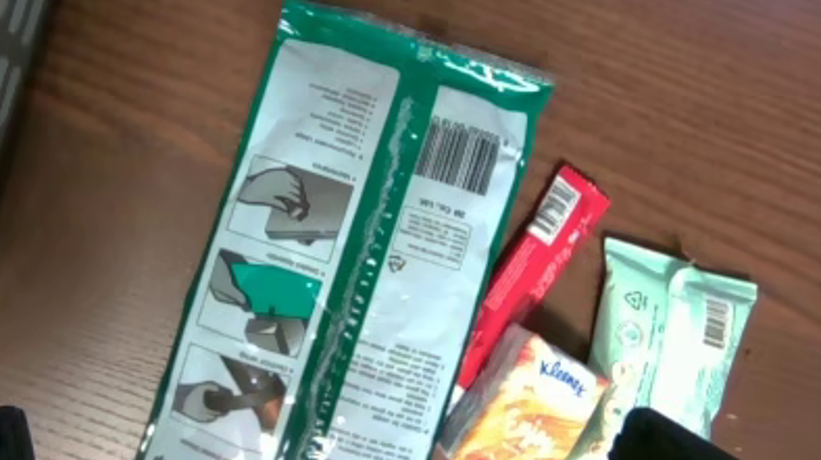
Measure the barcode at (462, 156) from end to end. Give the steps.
Actual size ≈ 3.4 cm
Edge pixels: (425, 144), (492, 166)
Size in pixels = √((492 - 425)² + (166 - 144)²) = 71 px
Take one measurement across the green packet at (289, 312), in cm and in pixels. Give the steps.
Actual size ≈ 13.1 cm
Edge pixels: (195, 282), (457, 367)
Size in pixels = √((457 - 195)² + (367 - 282)²) = 275 px
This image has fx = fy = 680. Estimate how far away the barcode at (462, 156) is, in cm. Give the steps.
Distance = focal length · actual size / size in pixels = 680 · 3.4 / 71 = 32.6 cm
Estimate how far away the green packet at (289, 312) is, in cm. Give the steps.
Distance = focal length · actual size / size in pixels = 680 · 13.1 / 275 = 32.4 cm
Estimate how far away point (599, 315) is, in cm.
34.4
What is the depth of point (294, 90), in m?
0.327
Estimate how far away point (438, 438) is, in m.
0.327
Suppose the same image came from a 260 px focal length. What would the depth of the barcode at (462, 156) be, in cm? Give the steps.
Distance = focal length · actual size / size in pixels = 260 · 3.4 / 71 = 12.5 cm
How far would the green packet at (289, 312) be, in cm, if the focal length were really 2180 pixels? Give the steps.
Distance = focal length · actual size / size in pixels = 2180 · 13.1 / 275 = 103.8 cm
